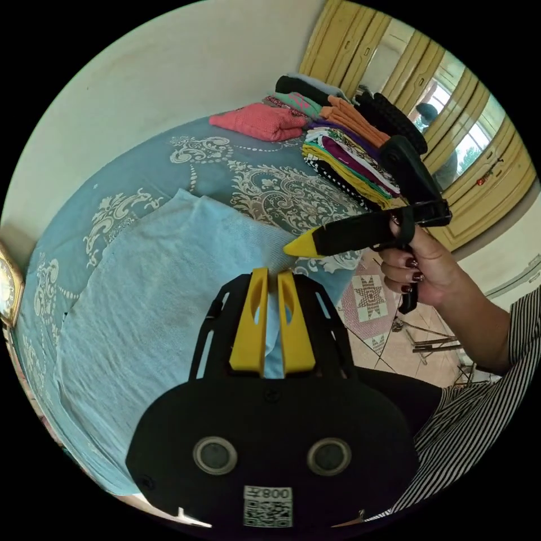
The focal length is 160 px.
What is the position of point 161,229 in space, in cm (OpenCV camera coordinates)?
(-33.0, -13.3, 38.5)

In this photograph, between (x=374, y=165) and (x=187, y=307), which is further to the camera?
(x=374, y=165)

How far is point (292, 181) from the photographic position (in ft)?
1.887

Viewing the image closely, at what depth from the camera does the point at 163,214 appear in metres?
0.404

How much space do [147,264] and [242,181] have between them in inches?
16.65

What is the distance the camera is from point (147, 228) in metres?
0.376

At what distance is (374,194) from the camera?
1.884ft

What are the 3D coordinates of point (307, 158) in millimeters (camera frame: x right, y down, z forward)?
(166, -559, 636)

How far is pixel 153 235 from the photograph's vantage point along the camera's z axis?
0.373 metres

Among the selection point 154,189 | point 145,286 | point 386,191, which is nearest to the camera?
point 145,286

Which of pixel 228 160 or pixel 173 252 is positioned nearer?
pixel 173 252

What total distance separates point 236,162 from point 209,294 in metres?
0.553

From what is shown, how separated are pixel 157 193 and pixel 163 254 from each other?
266 millimetres

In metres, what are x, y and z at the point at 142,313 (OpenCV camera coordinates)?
(-0.317, 0.094, 0.298)

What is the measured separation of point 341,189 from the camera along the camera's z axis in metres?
0.640

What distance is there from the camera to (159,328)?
11.79 inches

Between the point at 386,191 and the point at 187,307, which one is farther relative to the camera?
the point at 386,191

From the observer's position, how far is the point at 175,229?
39.5 cm

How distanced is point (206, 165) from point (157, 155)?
0.963 feet

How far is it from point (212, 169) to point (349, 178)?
59.1 centimetres

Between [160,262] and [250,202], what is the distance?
0.330m

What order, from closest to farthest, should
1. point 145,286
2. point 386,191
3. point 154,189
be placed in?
point 145,286, point 154,189, point 386,191

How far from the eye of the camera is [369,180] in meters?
0.568
